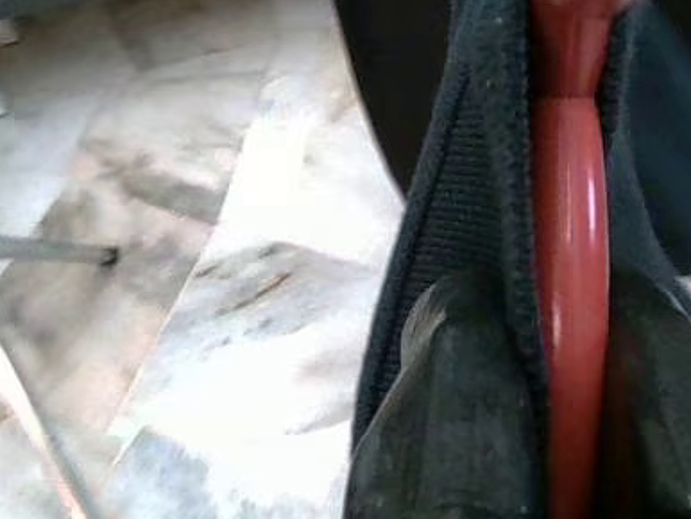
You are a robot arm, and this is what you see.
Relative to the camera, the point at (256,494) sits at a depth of 0.849 meters.
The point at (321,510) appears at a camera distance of 0.818 meters.
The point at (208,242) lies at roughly 1.105 meters from the camera.
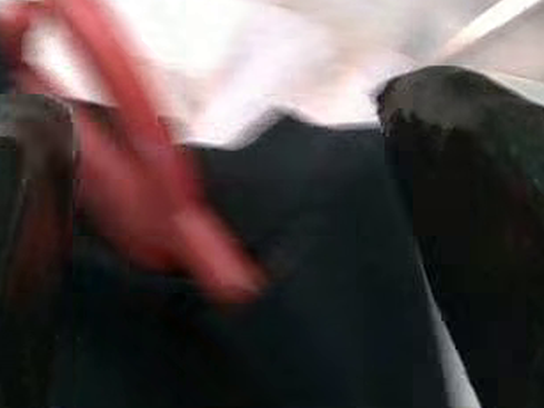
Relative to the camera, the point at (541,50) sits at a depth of 1.021 meters.
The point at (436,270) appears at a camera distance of 0.088 meters.
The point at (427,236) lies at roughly 0.089 meters from the camera.
